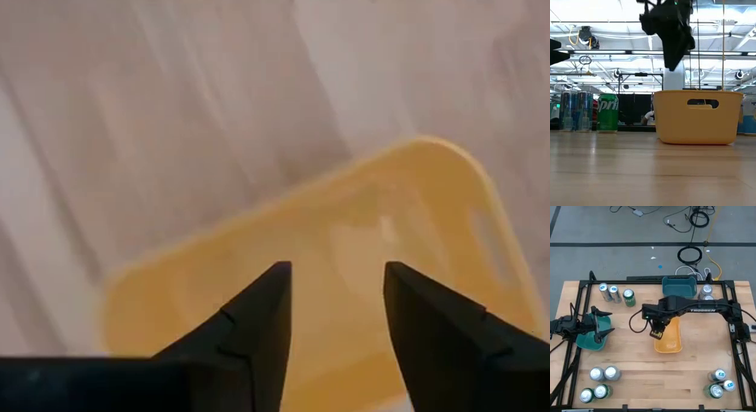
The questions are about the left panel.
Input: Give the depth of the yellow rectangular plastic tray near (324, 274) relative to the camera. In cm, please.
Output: 25.8 cm
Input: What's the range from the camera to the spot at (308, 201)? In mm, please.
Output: 252 mm
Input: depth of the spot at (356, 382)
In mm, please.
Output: 256 mm
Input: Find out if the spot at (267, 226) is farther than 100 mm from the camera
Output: yep
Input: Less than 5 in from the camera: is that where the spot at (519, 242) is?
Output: nope
